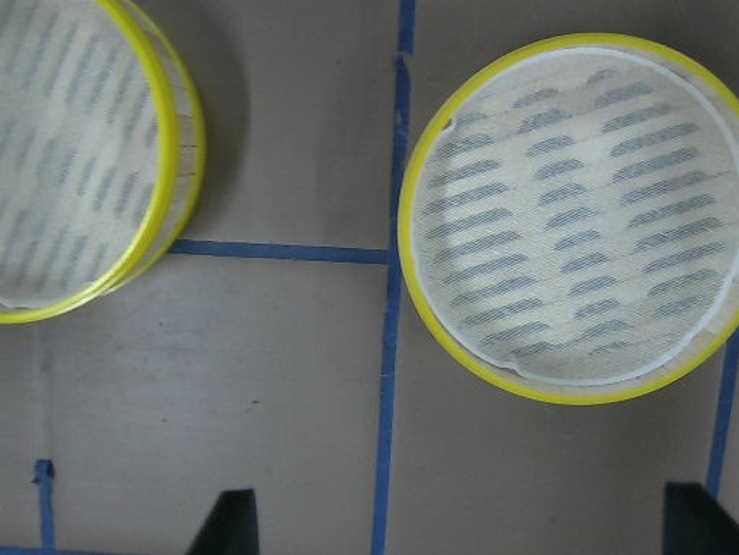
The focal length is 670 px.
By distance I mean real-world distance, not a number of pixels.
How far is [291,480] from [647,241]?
30.0 centimetres

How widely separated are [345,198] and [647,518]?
1.043ft

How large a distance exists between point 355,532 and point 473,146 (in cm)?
29.2

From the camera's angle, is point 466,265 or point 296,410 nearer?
point 466,265

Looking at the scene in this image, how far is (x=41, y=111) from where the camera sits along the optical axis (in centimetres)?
43.1

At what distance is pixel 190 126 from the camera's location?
422mm

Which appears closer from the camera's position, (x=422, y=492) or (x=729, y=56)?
(x=729, y=56)

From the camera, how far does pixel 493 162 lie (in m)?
0.419

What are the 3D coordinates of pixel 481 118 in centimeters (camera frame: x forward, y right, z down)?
(41.2, 7.0, -9.9)

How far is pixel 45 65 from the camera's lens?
0.425 metres

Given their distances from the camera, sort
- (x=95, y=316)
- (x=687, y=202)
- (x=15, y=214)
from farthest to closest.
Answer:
(x=95, y=316), (x=15, y=214), (x=687, y=202)

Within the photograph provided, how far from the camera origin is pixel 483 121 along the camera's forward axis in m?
0.413

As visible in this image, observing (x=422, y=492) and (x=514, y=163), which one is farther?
(x=422, y=492)

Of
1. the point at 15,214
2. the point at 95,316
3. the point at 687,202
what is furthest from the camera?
the point at 95,316

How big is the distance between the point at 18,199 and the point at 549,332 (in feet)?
1.163

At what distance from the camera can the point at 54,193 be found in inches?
17.32

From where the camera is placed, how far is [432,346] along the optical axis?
18.52 inches

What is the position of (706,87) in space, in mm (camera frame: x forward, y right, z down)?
(372, 194, -109)

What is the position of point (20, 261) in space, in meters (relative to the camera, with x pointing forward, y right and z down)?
(0.446, -0.225, -0.010)

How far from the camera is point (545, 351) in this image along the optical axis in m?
0.439

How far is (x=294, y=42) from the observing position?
43.7cm

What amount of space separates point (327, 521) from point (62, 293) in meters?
0.244
